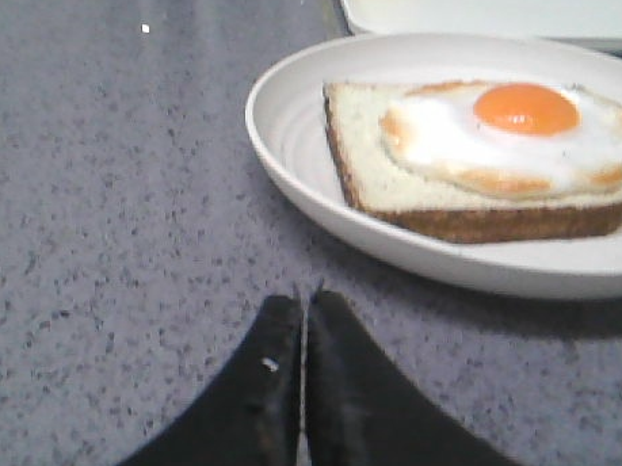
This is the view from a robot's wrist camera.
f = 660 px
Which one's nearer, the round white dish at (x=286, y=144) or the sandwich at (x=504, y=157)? sandwich
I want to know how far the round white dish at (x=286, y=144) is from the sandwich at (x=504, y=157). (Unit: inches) 4
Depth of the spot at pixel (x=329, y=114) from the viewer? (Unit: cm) 29
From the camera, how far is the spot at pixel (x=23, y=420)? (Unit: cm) 17
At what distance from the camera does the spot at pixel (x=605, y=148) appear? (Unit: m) 0.26
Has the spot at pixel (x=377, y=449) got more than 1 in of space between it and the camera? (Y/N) Y.
